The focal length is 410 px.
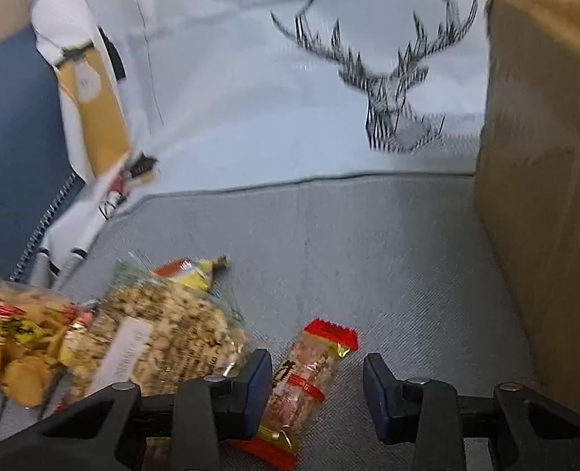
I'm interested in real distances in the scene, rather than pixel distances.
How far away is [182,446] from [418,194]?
216 millimetres

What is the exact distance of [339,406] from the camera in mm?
162

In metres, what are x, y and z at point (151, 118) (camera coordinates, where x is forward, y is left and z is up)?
(0.383, 0.137, 0.117)

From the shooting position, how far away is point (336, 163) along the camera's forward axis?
28.7cm

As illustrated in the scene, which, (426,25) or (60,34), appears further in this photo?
(426,25)

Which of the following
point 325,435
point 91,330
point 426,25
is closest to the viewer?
point 325,435

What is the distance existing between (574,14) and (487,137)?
8.4 centimetres

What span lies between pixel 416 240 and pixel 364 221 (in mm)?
34

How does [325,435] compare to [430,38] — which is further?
[430,38]

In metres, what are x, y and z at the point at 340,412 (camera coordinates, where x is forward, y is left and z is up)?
(0.160, -0.020, -0.073)

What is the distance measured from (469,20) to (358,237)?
0.805ft

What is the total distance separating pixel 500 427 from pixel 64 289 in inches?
10.70

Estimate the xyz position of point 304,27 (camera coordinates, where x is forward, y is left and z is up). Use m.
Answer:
(0.348, -0.011, 0.192)

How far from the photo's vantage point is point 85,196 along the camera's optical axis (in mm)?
311

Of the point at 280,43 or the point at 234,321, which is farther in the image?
the point at 280,43

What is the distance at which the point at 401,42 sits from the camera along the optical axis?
0.34m

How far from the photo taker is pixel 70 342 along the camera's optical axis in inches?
7.28

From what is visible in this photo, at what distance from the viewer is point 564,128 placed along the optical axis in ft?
0.37

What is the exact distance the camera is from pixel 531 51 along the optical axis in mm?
127

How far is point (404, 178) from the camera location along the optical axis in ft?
0.86

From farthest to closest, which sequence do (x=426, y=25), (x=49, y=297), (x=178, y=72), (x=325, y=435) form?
(x=178, y=72) → (x=426, y=25) → (x=49, y=297) → (x=325, y=435)

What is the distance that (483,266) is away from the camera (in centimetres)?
19.9

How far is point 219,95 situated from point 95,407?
1.093 feet
